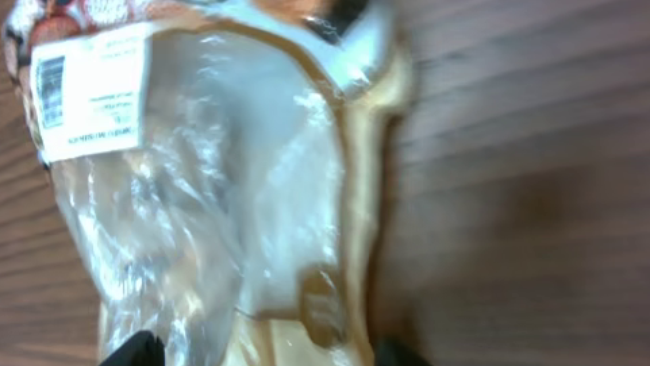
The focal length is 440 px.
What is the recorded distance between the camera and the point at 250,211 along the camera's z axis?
14.1 cm

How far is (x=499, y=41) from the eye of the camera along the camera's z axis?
13.2cm

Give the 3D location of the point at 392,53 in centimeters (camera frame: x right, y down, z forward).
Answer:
(1.9, -3.8, 13.2)

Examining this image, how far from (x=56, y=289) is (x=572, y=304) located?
203 millimetres

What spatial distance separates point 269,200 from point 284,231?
11 mm

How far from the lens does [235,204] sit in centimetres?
14.1

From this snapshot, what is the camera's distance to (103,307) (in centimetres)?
18.1

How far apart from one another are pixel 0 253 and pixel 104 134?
122 mm

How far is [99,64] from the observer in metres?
0.131

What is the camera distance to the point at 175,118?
0.450ft

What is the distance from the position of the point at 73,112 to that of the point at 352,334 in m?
0.113

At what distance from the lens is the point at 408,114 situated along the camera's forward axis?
141mm

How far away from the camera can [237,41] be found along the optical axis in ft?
0.436

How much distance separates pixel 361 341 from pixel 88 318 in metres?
0.125

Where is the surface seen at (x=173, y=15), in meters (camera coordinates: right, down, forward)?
(-0.046, -0.051, 0.131)

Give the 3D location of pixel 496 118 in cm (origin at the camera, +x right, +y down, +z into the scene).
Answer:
(4.9, -1.9, 13.4)

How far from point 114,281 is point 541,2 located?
0.521 feet

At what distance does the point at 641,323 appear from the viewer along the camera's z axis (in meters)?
0.127
